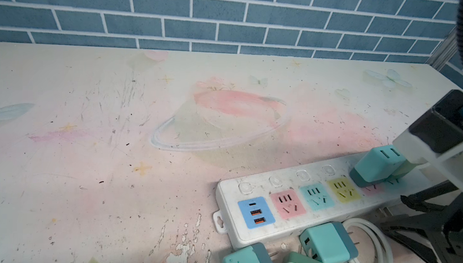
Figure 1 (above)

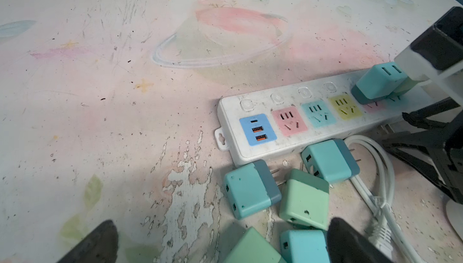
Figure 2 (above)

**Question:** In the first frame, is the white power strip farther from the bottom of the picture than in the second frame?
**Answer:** No.

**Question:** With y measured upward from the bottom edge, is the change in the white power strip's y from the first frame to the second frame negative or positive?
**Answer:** Positive.

